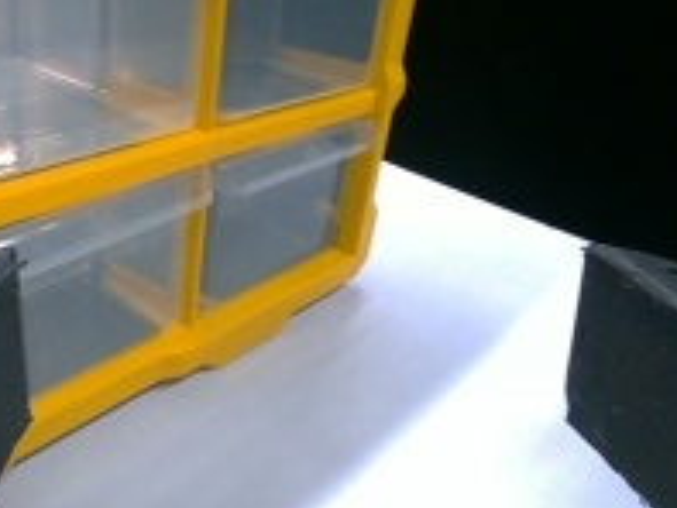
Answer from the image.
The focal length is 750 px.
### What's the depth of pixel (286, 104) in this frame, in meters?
Close to 0.333 m.

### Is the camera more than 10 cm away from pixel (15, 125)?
yes

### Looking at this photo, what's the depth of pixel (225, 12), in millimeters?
It's roughly 276 mm from the lens.

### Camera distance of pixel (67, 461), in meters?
Close to 0.286 m.

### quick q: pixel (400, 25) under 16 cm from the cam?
no

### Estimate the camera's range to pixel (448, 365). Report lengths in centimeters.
It's 39.4 cm away.

